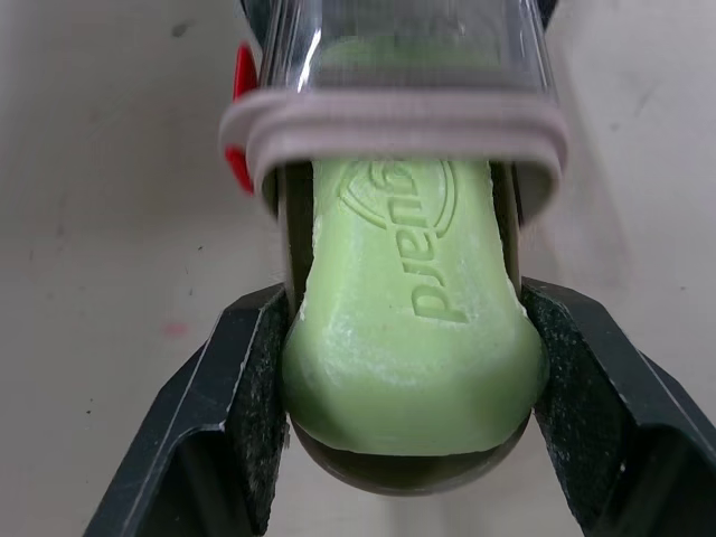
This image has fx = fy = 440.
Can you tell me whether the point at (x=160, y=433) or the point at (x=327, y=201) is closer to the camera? point at (x=160, y=433)
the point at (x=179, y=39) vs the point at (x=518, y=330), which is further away point at (x=179, y=39)
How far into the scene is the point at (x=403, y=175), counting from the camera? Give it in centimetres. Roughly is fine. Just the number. 8
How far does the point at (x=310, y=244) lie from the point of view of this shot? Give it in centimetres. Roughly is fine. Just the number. 9
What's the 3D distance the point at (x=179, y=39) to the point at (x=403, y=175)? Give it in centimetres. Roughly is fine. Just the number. 10
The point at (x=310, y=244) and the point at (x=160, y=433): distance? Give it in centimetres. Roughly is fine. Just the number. 4
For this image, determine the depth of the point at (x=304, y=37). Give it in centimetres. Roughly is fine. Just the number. 8
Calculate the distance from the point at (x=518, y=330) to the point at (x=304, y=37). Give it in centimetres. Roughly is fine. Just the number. 7
